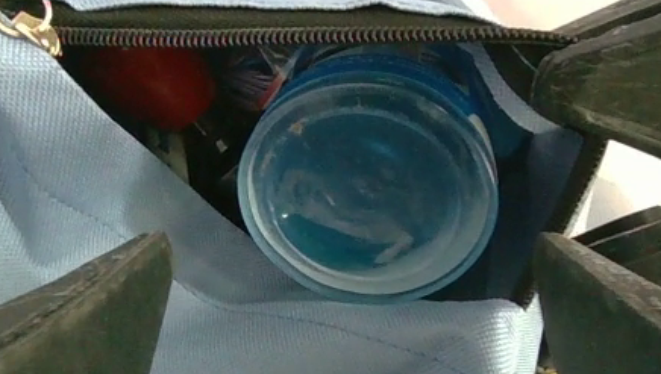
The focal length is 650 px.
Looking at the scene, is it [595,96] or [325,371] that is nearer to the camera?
[595,96]

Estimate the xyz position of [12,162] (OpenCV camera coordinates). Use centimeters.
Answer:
(-7.6, -0.6, 15.9)

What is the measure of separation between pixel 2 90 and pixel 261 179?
60 millimetres

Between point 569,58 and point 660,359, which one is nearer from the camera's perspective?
point 660,359

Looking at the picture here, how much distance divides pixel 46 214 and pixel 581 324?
0.423 ft

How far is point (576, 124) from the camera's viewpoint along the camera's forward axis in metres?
0.132

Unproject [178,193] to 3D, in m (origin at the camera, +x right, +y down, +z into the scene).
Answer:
(-0.040, 0.001, 0.175)

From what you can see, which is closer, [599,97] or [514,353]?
[599,97]

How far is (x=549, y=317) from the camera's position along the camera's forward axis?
0.443 ft

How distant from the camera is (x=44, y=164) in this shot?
15.8cm

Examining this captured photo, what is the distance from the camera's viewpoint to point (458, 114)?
0.145m

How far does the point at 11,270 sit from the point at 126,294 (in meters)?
0.062

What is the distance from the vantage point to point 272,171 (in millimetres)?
158

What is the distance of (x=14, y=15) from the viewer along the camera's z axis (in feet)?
0.484

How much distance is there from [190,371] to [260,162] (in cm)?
6.8

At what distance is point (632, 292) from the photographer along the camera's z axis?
10.3 centimetres

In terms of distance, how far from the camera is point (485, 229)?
15.1cm
